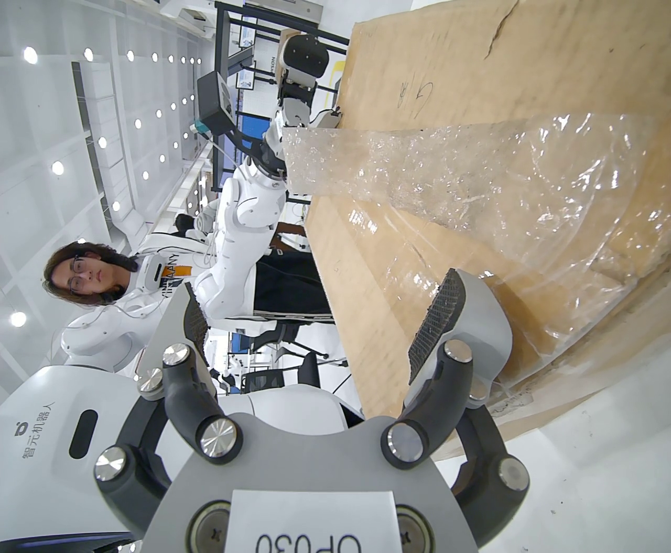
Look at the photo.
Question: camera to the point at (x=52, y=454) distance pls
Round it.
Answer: About 32 centimeters.

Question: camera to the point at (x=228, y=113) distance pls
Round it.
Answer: About 31 centimeters.

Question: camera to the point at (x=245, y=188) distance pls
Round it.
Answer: About 43 centimeters.

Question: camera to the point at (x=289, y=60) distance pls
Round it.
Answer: About 30 centimeters.

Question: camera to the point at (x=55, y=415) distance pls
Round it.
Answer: About 35 centimeters.

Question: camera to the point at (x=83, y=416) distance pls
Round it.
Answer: About 37 centimeters.

